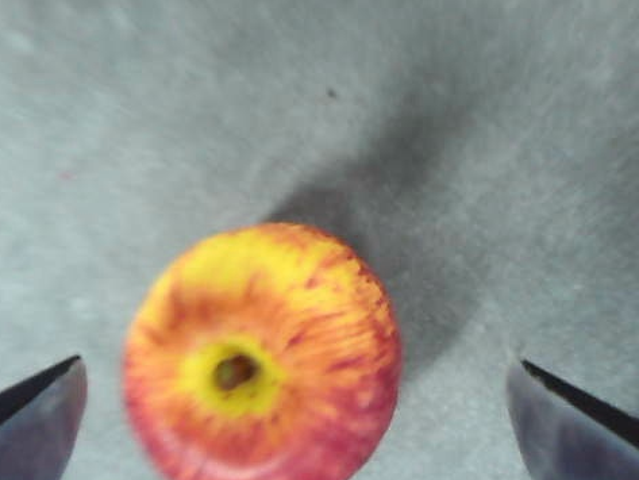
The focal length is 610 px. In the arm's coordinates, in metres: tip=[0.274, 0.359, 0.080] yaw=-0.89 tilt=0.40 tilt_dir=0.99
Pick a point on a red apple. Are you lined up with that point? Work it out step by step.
Red apple: pixel (261, 367)
Where the gripper would land: (305, 369)
Error right in the image ≈ -0.011 m
Error up in the image ≈ 0.000 m
Image right, in the arm's axes = (cos(yaw), sin(yaw)) = (cos(-0.89), sin(-0.89)) = (0.629, -0.777)
Image up, in the arm's axes = (-sin(yaw), cos(yaw)) = (0.777, 0.629)
Move = error right × image right + error up × image up = -0.011 × (0.629, -0.777) + 0.000 × (0.777, 0.629) = (-0.007, 0.009) m
New position = tip + move = (0.274, 0.359) + (-0.007, 0.009) = (0.267, 0.368) m
Length of the move = √((-0.007)² + 0.009²) = 0.011 m
Lined up (within 0.02 m)? 0.011 < 0.02, so yes
